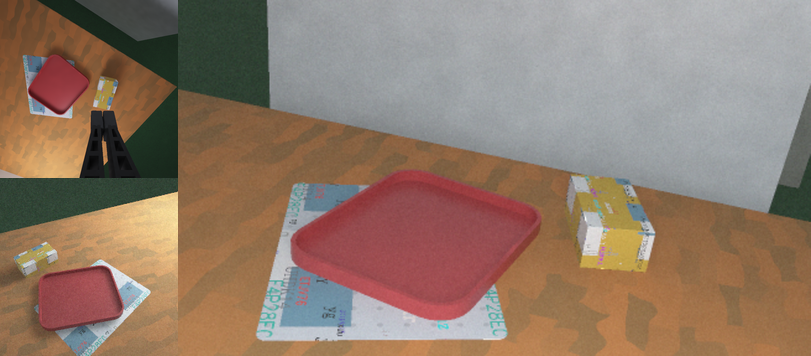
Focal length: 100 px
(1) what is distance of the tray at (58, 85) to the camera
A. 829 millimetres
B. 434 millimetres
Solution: B
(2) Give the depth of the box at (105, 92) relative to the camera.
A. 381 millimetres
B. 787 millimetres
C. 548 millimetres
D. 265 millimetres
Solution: A
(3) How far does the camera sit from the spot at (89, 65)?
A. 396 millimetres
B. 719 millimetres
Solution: A
